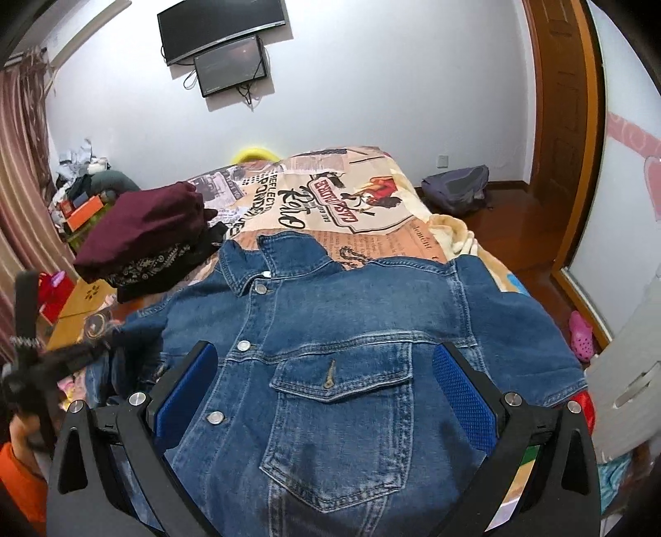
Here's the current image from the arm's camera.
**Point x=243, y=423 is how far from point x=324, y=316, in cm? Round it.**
15 cm

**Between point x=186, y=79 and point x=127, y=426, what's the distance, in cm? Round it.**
172 cm

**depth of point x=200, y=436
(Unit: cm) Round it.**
18 cm

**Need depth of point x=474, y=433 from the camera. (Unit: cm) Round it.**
6 cm

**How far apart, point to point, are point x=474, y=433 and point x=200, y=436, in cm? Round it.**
22 cm

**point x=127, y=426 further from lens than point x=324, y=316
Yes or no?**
No

